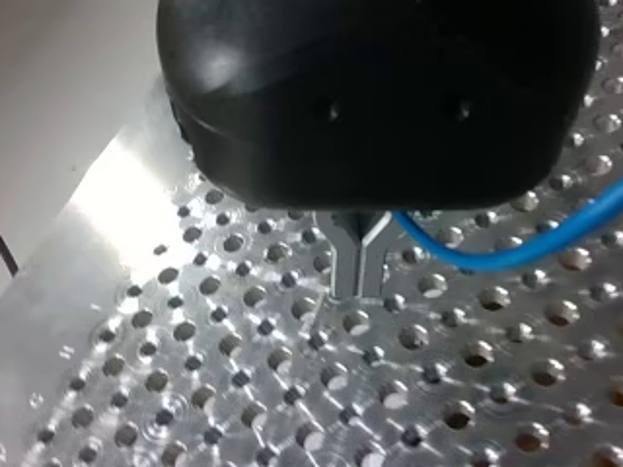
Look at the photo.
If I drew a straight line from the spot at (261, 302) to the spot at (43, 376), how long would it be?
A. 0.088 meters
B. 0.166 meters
A

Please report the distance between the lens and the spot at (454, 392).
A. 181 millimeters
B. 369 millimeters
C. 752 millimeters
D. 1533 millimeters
A

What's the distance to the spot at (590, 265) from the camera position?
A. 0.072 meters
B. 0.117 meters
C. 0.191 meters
C

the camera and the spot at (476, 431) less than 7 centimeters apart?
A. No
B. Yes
A

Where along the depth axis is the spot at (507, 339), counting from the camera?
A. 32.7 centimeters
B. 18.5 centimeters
B

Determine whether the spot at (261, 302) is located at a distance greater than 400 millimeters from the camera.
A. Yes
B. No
B

